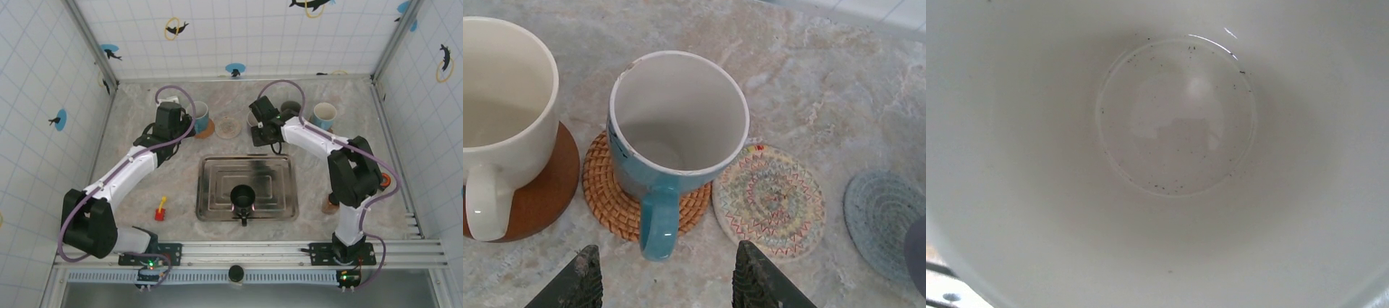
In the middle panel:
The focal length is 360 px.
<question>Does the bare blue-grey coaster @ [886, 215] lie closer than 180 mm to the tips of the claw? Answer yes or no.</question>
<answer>No</answer>
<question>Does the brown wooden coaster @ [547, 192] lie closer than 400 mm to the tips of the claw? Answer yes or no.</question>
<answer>Yes</answer>
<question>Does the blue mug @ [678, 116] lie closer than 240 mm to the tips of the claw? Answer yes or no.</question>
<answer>Yes</answer>
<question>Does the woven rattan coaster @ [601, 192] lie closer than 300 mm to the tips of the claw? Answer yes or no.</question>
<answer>Yes</answer>
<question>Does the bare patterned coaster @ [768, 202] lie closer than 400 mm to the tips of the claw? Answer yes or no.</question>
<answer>Yes</answer>
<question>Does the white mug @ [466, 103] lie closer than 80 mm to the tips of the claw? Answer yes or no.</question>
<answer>No</answer>
